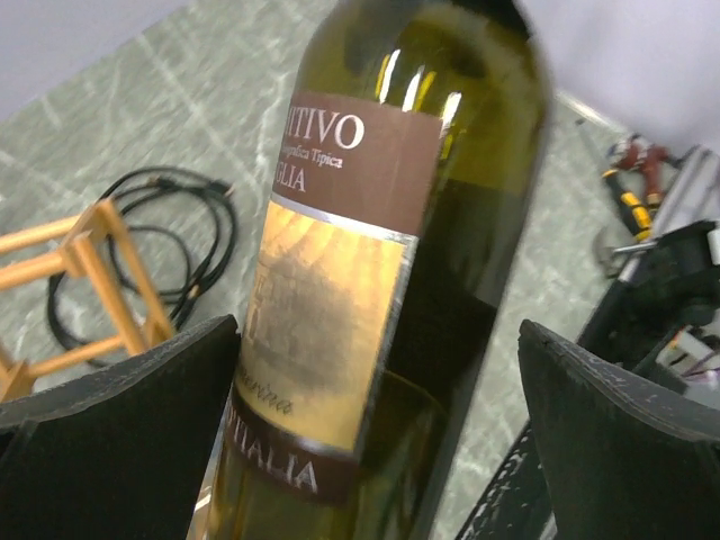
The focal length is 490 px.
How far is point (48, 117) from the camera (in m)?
0.59
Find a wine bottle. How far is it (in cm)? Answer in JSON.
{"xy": [416, 123], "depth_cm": 10.9}
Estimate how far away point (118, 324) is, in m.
0.30
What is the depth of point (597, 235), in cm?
61.6
